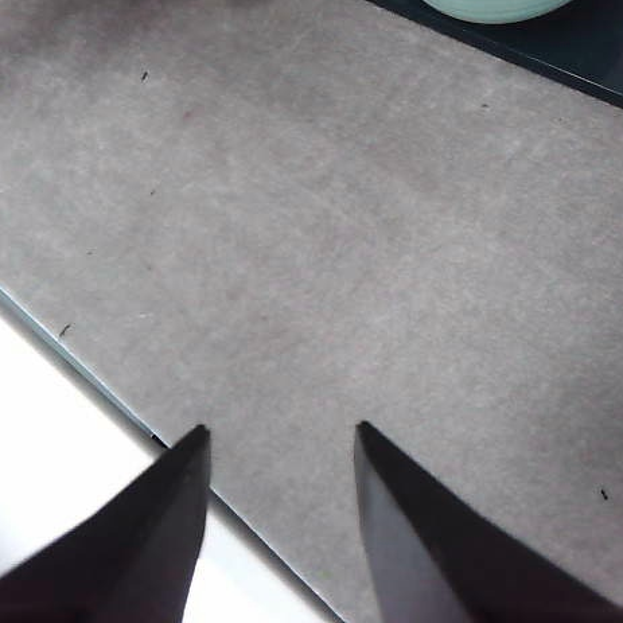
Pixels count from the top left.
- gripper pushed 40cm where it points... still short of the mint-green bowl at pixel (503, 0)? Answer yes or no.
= no
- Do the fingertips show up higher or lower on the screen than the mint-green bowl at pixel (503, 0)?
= lower
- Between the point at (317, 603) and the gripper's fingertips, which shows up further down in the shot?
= the point at (317, 603)
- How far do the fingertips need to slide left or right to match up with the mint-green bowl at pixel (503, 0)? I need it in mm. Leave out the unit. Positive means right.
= 90
